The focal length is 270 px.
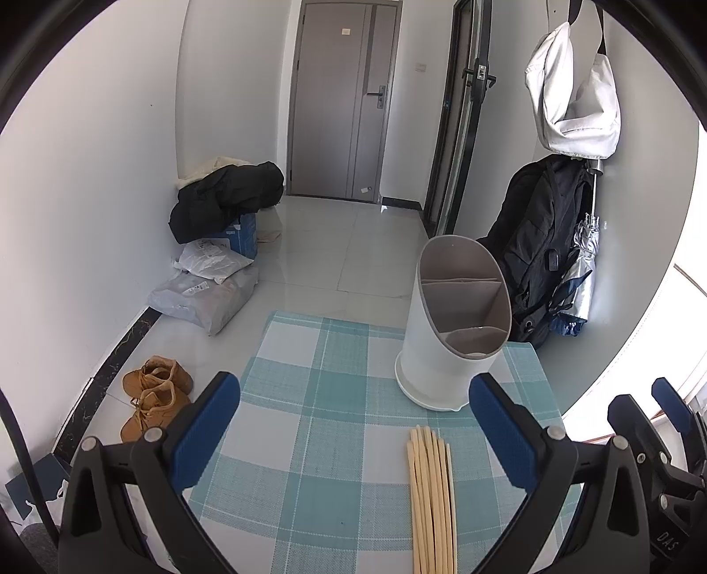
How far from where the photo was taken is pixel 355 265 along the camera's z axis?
1424mm

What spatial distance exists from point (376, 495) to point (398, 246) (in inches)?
61.57

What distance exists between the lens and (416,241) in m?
1.758

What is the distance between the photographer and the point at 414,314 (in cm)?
27.1

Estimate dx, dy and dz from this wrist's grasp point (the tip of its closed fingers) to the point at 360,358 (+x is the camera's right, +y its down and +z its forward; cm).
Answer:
(1.0, 4.3, 23.1)

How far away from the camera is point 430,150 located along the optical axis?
6.610 ft

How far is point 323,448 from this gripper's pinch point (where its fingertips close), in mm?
172

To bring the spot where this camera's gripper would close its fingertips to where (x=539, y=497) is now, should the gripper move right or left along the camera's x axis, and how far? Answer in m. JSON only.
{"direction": "right", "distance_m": 0.044}

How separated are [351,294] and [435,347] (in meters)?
0.964

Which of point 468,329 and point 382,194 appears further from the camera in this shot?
point 382,194

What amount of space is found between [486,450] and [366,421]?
5.85 inches

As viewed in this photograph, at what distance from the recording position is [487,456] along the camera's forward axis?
0.813 ft

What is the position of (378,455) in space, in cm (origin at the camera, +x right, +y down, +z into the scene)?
(2.6, 16.1, 25.2)

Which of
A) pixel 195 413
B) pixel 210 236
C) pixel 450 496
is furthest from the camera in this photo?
pixel 210 236

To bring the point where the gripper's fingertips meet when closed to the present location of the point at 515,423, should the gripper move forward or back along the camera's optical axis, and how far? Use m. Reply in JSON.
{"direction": "back", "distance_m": 0.061}

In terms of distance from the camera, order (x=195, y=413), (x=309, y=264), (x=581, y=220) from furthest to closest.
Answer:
(x=309, y=264) → (x=581, y=220) → (x=195, y=413)

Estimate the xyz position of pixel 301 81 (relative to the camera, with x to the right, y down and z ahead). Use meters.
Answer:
(-0.442, -1.880, 1.729)

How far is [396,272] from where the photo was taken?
1408 mm

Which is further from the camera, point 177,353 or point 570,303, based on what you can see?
point 177,353

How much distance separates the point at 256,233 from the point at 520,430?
1.445 metres

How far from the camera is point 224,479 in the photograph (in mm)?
202

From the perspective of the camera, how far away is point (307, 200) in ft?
7.503

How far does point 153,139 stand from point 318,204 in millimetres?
1604

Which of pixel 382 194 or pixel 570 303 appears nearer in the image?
pixel 570 303

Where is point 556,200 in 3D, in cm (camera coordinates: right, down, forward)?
(34.4, -17.0, 34.3)

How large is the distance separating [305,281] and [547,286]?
40.00 inches

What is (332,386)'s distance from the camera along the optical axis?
12.58 inches
